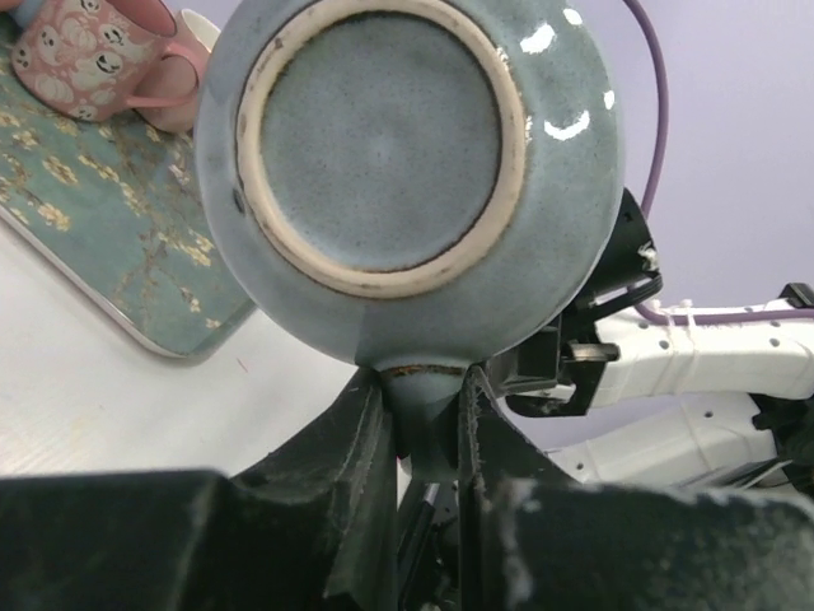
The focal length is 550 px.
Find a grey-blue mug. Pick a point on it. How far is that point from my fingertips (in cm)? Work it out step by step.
Where the fingertips would meet: at (431, 373), depth ≈ 14.9 cm
Grey-blue mug: at (408, 140), depth ≈ 10.5 cm
Ahead = object depth - fingertip depth = 10.5 - 14.9 = -4.4 cm
Right of the fingertips ≈ -0.3 cm
Down from the fingertips ≈ -4.9 cm
Distance = sqrt(ahead^2 + right^2 + down^2) = sqrt((-4.4)^2 + (-0.3)^2 + (-4.9)^2) = 6.6 cm
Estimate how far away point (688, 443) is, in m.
0.46
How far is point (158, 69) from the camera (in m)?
0.52
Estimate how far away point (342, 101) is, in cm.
10.4
